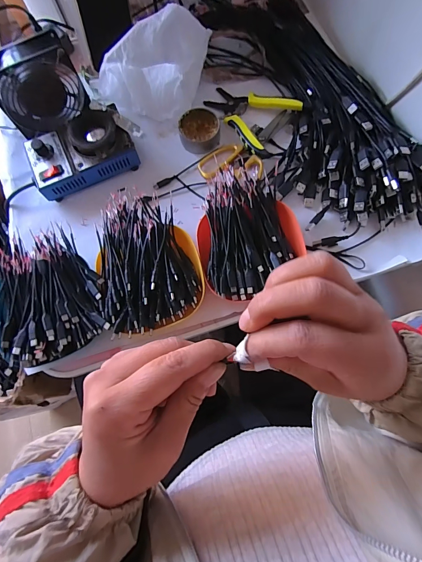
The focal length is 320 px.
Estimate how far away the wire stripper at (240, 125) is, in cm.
49.7
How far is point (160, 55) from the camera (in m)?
0.447
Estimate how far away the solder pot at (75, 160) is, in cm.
47.3
